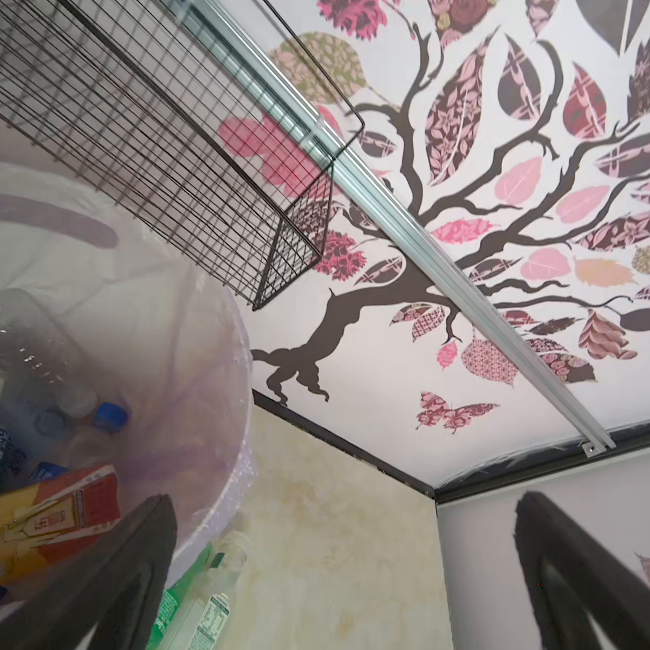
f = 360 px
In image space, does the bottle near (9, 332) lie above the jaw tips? Yes.
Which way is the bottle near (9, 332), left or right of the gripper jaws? Left.
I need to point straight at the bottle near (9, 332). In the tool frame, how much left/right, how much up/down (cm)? 30.4 cm left, 8.0 cm down.
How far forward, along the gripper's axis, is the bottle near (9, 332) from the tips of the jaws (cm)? 23.2 cm.
